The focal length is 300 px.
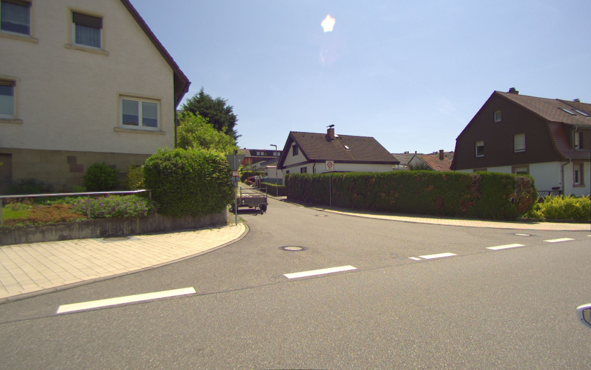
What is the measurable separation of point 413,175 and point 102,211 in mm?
14564

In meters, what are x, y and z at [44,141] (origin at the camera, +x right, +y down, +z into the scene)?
(-8.96, -1.56, 10.71)

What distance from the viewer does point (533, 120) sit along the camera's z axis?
927 inches

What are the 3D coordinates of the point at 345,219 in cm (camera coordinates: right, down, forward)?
(222, 143, 1406)

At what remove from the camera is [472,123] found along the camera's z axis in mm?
28315

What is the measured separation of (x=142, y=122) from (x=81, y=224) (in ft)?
19.1

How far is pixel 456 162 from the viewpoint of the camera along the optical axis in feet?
98.8

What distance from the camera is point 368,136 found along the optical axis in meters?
41.5

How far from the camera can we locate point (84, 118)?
37.1 ft

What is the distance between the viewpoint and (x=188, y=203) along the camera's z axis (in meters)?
10.4

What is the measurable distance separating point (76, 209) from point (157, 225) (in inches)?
85.1

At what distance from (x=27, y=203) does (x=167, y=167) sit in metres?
3.74

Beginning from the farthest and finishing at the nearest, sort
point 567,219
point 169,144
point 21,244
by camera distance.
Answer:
point 567,219, point 169,144, point 21,244

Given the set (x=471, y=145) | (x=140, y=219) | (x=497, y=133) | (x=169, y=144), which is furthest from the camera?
(x=471, y=145)

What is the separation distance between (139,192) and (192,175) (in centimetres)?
234

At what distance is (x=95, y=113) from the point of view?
11471 mm

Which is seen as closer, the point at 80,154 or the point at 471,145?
the point at 80,154

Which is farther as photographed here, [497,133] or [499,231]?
[497,133]

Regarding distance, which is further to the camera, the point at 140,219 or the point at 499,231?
the point at 499,231

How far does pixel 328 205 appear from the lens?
20.5m

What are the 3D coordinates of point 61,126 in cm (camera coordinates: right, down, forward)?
(-856, -210, 1096)

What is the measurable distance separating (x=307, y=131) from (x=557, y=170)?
24201 mm

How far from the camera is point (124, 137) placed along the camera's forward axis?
1193 centimetres
